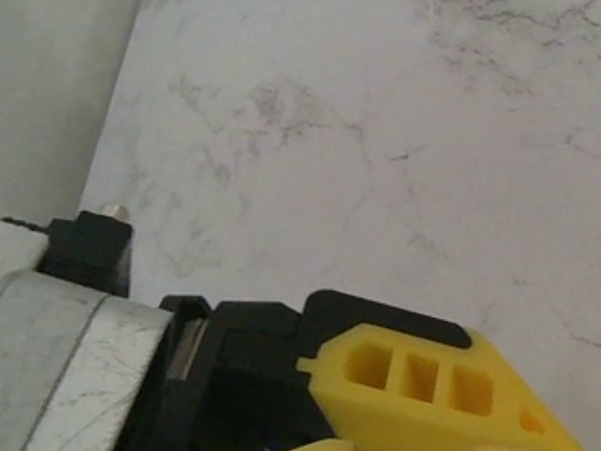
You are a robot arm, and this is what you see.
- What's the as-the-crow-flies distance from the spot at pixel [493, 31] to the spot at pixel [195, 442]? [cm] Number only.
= 19.8
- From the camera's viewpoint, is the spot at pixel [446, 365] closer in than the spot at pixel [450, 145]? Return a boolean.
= true
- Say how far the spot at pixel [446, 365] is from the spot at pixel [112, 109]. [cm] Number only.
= 57.1
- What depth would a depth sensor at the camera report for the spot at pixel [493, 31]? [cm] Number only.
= 27.3
